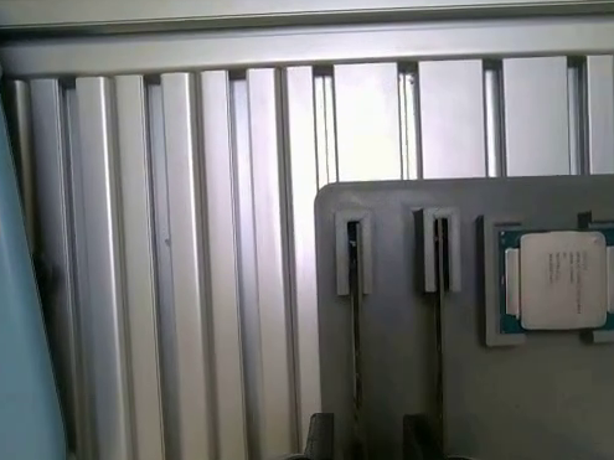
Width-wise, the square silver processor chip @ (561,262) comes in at 3.8 cm.
